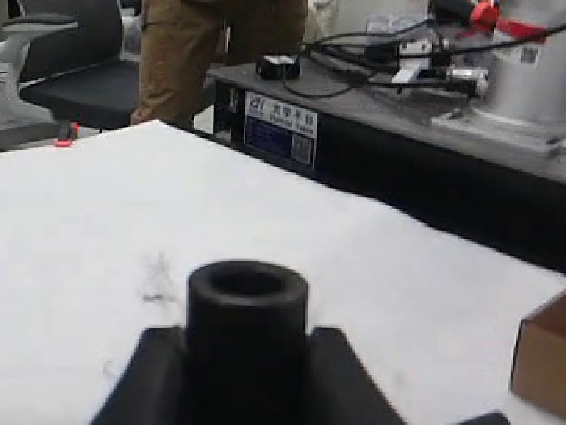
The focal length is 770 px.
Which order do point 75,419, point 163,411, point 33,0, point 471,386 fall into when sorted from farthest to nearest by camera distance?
1. point 33,0
2. point 471,386
3. point 75,419
4. point 163,411

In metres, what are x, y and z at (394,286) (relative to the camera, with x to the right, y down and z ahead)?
(0.089, 0.059, 0.634)

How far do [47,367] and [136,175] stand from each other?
0.36m

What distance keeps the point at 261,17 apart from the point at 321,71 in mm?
730

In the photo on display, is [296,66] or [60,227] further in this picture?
[296,66]

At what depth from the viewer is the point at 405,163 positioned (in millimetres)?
829

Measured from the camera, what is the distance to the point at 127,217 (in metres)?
0.72

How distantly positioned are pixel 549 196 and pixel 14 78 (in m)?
2.28

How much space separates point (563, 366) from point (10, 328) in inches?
13.90

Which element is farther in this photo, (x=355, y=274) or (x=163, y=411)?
(x=355, y=274)

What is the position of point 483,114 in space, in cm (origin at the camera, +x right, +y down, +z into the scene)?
(20.2, -9.9, 79.7)

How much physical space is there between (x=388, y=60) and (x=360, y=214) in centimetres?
34.7

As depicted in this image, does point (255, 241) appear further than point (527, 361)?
Yes

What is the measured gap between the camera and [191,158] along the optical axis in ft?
2.93

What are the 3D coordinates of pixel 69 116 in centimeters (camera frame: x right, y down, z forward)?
(-69.4, -31.2, 248.7)

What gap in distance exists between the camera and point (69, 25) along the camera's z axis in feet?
8.31

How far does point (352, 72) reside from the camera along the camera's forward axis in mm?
1062

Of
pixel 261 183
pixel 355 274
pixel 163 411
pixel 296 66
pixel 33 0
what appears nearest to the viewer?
pixel 163 411

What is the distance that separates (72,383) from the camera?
1.556ft

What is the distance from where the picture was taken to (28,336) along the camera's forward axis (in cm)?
51.7

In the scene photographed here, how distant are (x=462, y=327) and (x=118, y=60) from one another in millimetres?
2572

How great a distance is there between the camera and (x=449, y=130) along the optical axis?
0.82 metres

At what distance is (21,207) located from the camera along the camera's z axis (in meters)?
0.72
